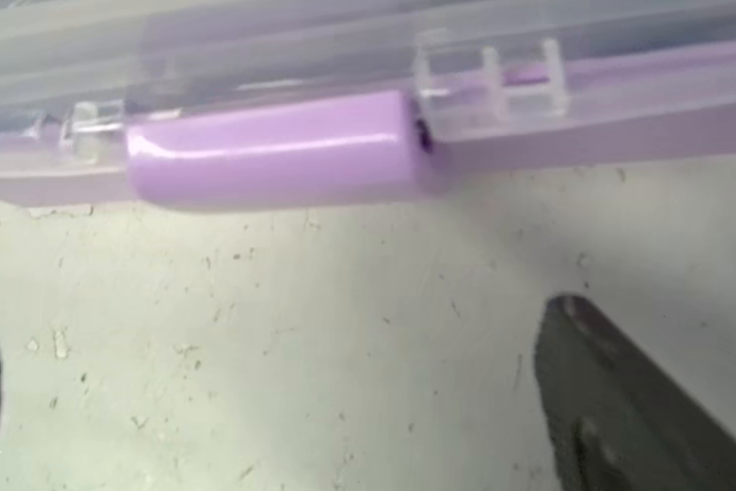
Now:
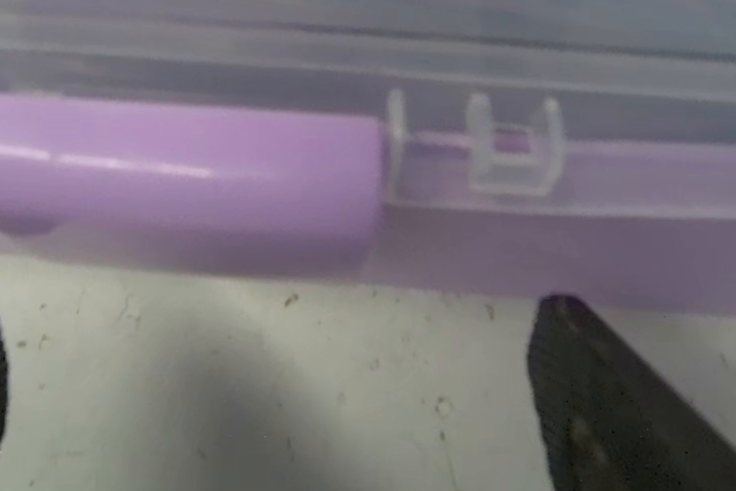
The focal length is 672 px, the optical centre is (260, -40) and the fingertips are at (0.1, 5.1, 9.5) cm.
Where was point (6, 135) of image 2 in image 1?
[148, 150]
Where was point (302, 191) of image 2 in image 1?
[354, 156]
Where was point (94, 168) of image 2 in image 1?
[210, 161]
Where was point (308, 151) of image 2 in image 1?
[352, 125]
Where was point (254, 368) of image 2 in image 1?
[416, 251]
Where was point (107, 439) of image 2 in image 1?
[312, 317]
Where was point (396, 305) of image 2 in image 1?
[532, 182]
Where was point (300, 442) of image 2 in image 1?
[463, 303]
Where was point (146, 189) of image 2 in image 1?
[247, 170]
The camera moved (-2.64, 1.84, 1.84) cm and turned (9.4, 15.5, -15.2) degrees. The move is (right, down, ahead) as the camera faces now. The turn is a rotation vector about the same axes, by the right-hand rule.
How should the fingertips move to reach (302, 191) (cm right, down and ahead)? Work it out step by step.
In image 1: (354, 156)
Lens distortion: small
With the camera's turn undone = (354, 156) rotated by (-9.4, -15.5, 15.2) degrees = (98, 279)
Parallax in x = 98 - 302 = -204 px
Pixels from centre = 98 - 260 = -162 px
Depth = (focal length * move right - pixels from centre * move ahead) / parallax = (672 * (-2.64) - (-162) * 1.84) / (-204) = (-1774.08 - (-298.08)) / (-204) = -1476 / (-204) = 7.2 cm
Right of the camera ~ 0.4 cm
Down from the camera ~ 2.3 cm
Offset = (right, down, depth) - fingertips = (0.4, 2.3, 7.2) - (0.1, 5.1, 9.5) = (0.3, -2.8, -2.3) cm
Would the fingertips close on that exact spot? no
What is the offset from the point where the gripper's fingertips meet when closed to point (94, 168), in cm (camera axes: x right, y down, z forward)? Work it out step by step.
In image 1: (210, 161)
Lens distortion: small
With the camera's turn undone = (210, 161) rotated by (-9.4, -15.5, 15.2) degrees = (-66, 258)
Parallax in x = -66 - 94 = -160 px
Pixels from centre = -66 - 260 = -326 px
Depth = (focal length * move right - pixels from centre * move ahead) / parallax = (672 * (-2.64) - (-326) * 1.84) / (-160) = (-1774.08 - (-599.84)) / (-160) = -1174.24 / (-160) = 7.3 cm
Right of the camera ~ -1.8 cm
Down from the camera ~ 2.1 cm
Offset = (right, down, depth) - fingertips = (-1.8, 2.1, 7.3) - (0.1, 5.1, 9.5) = (-1.9, -3.0, -2.2) cm
Would the fingertips close on that exact spot? no
